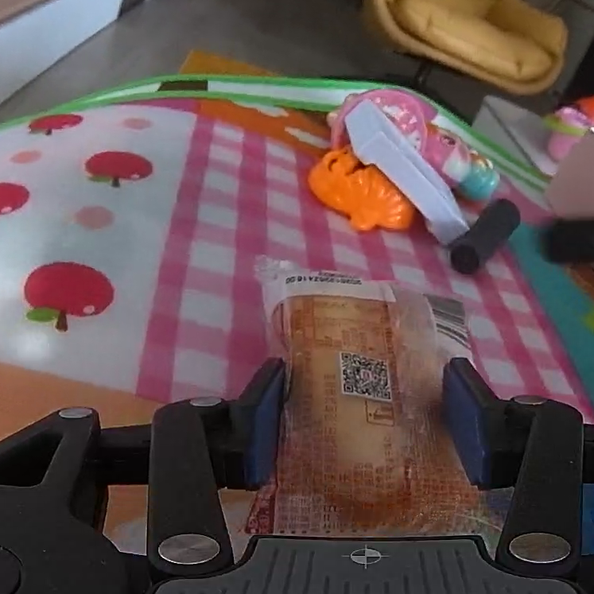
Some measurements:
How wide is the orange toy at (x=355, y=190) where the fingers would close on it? 2.8 cm
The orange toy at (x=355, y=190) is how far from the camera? 28.9 cm
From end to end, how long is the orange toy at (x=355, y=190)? 5.5 cm
